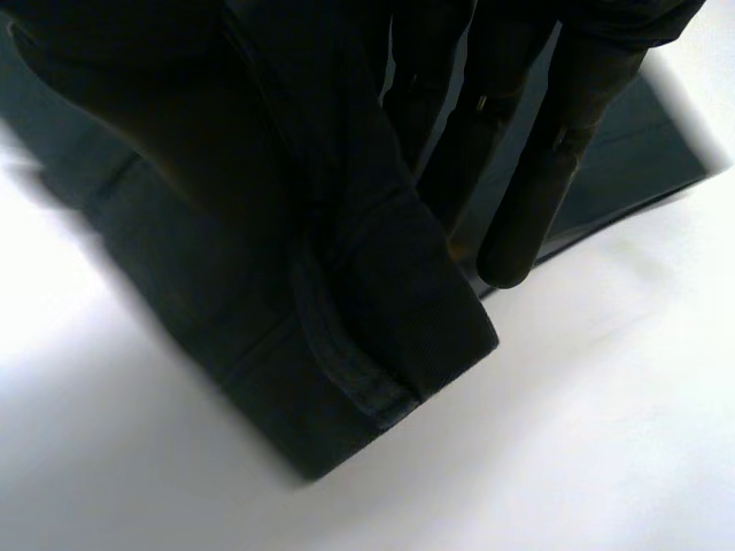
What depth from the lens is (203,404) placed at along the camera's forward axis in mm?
167

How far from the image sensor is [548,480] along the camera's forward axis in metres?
0.189

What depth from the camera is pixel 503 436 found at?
0.191 meters

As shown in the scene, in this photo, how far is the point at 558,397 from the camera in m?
0.203

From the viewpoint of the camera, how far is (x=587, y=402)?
0.675ft

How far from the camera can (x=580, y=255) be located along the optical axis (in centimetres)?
23.3

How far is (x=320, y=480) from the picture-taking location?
170 mm
